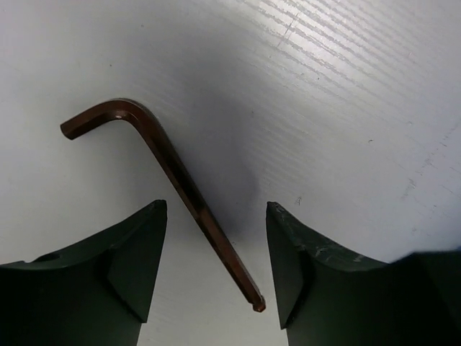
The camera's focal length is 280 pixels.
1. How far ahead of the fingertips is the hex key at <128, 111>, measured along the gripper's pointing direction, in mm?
34
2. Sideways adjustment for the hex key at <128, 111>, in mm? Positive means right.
-44
